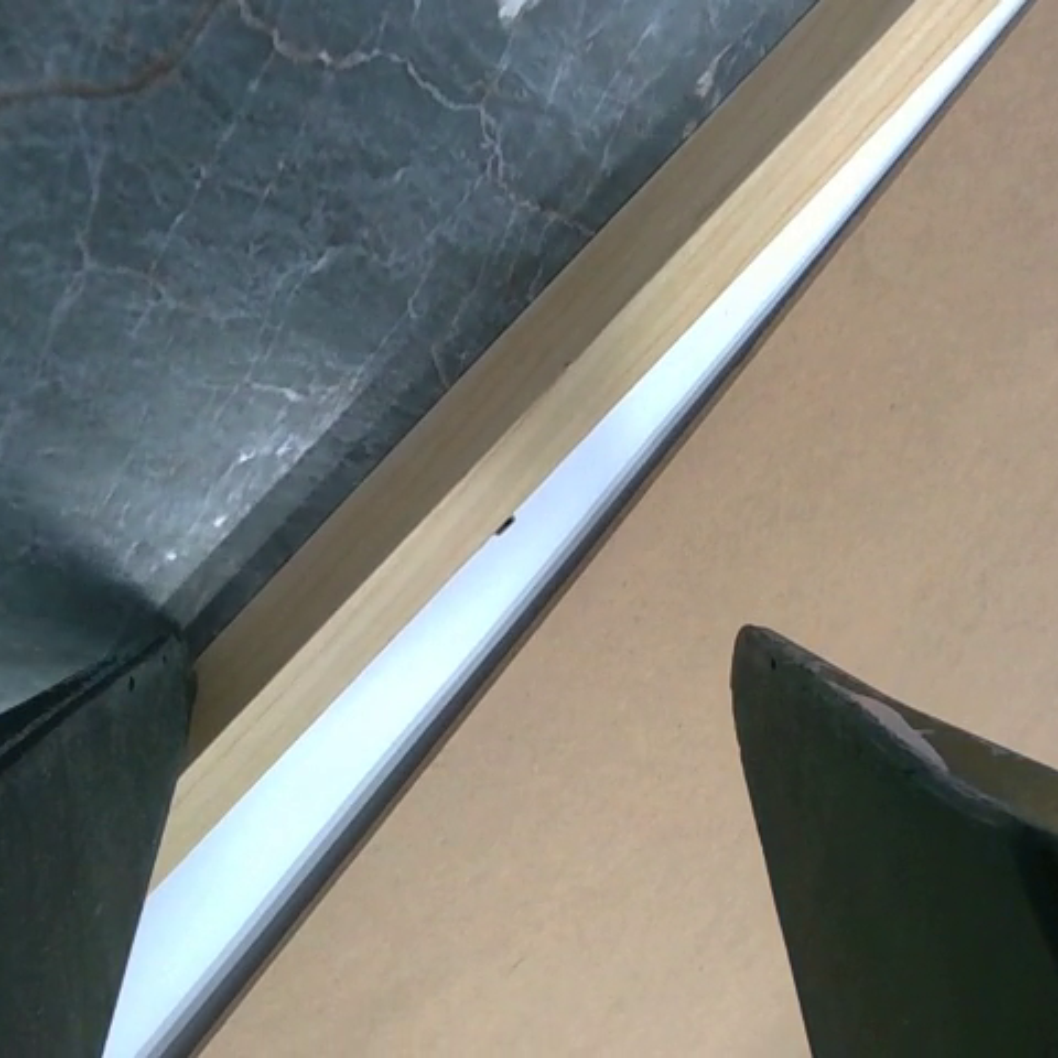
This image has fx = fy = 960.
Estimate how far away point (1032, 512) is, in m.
0.282
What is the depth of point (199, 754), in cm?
14.5
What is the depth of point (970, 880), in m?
0.078
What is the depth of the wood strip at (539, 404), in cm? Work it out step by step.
Real span ≈ 2.1 cm
Opposite edges: (486, 353), (577, 440)
Apparent span = √((577 - 486)² + (440 - 353)²) = 126 px
Distance from the camera = focal length · real span / apparent span = 960 · 2.1 / 126 = 16.0 cm
